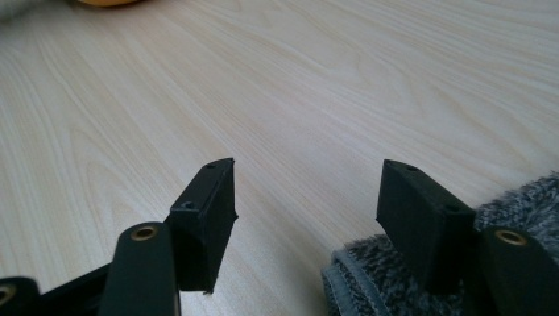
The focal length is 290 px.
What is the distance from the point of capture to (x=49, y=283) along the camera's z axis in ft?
0.471

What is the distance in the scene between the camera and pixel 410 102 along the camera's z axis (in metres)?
0.172

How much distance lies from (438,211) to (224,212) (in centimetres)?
5.8

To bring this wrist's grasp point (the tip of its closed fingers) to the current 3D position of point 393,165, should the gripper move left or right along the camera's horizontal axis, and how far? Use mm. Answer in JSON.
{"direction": "right", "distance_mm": 28}

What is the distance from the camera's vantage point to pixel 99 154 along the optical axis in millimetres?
186

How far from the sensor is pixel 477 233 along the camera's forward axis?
66mm

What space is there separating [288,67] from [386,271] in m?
0.156

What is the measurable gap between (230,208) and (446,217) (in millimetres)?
63

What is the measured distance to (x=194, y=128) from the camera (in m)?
0.186

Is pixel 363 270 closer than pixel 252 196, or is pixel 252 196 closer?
pixel 363 270

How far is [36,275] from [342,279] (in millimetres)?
155

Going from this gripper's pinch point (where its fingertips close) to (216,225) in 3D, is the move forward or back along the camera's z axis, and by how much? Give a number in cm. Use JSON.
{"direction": "back", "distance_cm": 3.3}

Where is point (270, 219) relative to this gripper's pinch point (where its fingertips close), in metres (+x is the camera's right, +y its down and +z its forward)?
(-0.013, 0.025, 0.033)

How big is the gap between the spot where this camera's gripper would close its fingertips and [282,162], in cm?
5.1

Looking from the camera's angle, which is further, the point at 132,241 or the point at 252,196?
the point at 252,196

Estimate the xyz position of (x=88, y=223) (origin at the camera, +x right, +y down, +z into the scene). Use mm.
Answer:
(-107, 37, 159)

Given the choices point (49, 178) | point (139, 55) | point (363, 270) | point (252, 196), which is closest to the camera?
point (363, 270)

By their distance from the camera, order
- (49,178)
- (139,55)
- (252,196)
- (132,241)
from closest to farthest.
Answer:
(132,241) < (252,196) < (49,178) < (139,55)

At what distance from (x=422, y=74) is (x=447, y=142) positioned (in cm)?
5.3

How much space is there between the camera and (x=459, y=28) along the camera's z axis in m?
0.200

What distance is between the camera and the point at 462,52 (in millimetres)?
187

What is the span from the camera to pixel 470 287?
63 mm

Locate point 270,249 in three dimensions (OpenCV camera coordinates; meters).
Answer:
(-0.004, 0.044, 0.137)

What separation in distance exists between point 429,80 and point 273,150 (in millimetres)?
107

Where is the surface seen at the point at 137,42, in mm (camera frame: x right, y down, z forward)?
(-123, -101, 249)

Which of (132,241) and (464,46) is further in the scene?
(464,46)

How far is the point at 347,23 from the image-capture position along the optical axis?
8.70 inches
